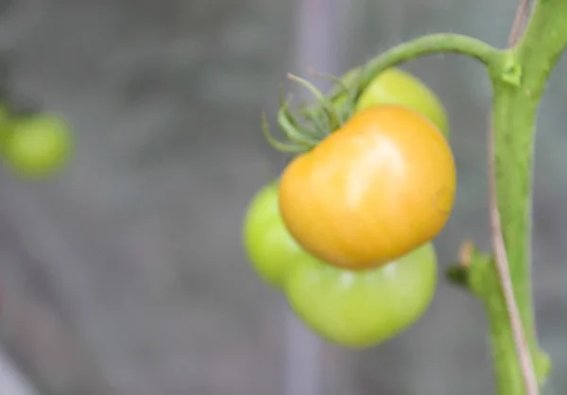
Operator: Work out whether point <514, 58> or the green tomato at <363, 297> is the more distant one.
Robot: The green tomato at <363, 297>
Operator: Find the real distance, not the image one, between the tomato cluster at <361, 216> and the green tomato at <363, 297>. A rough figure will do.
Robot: 54 millimetres
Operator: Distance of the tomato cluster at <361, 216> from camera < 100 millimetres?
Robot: Nope
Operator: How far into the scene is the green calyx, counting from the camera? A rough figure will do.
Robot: 335 millimetres
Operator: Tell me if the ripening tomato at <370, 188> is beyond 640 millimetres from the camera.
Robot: Nope
